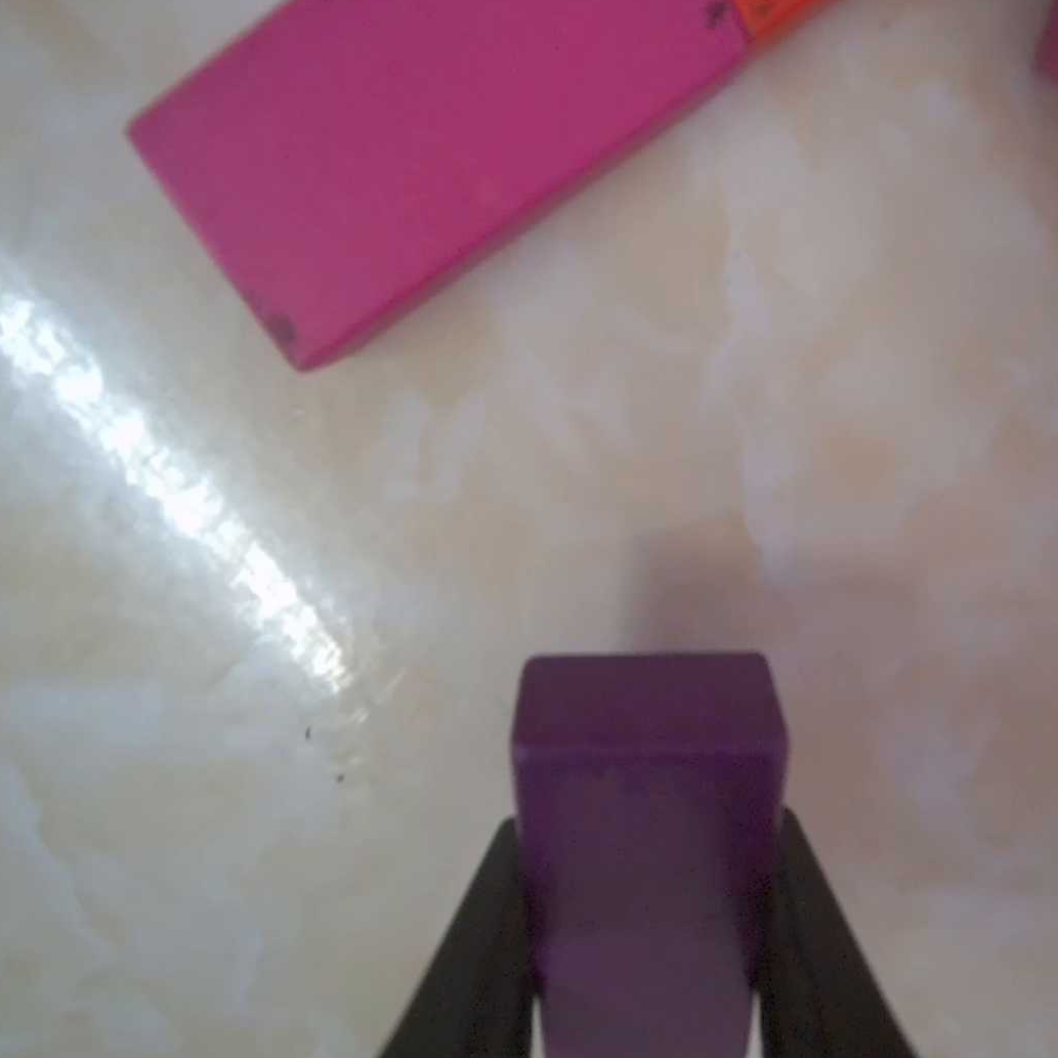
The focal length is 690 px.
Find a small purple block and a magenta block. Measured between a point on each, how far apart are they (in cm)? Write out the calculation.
Small purple block: pixel (649, 741), depth ≈ 6.8 cm
Magenta block: pixel (526, 24), depth ≈ 7.3 cm
Difference across the image ≈ 7.0 cm
Depth difference = 7.3 − 6.8 = 0.5 cm
Total distance = √(difference across the image² + depth difference²) = √(7.0² + 0.5²) = 7.0 cm
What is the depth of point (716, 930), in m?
0.078
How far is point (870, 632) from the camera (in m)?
0.107
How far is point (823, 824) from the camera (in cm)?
11.5
